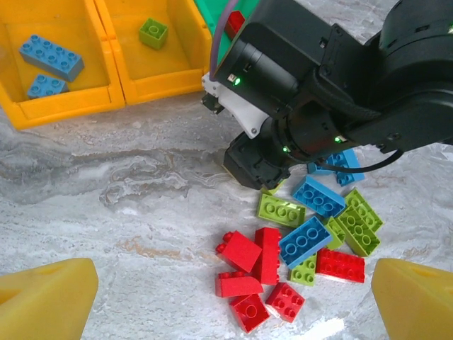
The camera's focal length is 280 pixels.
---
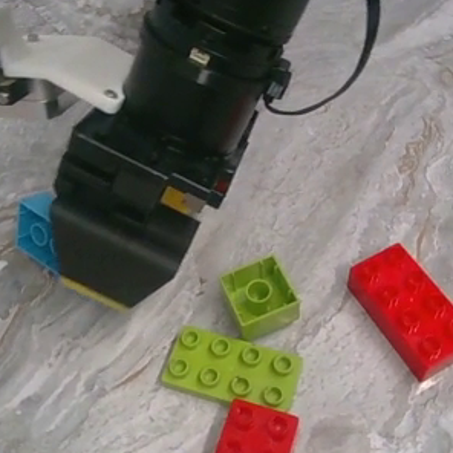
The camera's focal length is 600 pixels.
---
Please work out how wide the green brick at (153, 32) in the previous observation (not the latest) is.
I'd say 3.8 cm.
